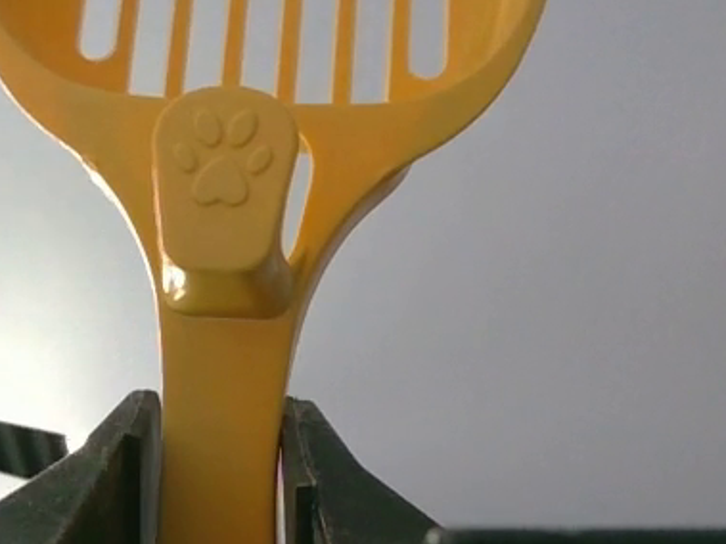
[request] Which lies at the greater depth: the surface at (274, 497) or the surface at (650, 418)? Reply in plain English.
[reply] Probably the surface at (650, 418).
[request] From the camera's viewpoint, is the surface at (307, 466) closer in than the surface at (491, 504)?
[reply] Yes.
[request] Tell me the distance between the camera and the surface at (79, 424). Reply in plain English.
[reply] About 1212 mm.
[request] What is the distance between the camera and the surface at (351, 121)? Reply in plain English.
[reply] It's about 138 mm away.
